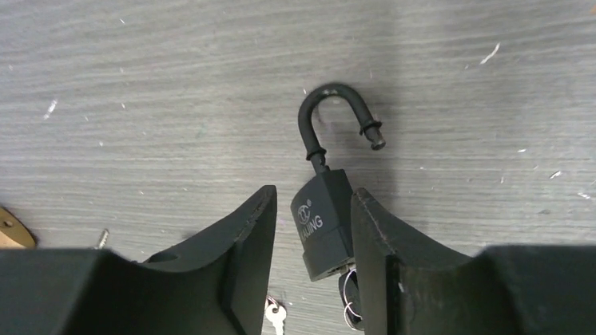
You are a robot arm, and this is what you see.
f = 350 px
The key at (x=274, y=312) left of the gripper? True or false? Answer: True.
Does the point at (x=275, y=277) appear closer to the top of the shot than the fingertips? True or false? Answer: False.
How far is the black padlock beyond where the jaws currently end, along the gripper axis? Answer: ~0.6 in.
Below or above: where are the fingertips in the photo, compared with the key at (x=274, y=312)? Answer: Above.
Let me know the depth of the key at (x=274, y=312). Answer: ~10.0 in.
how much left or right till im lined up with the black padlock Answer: Right 0.2 in.
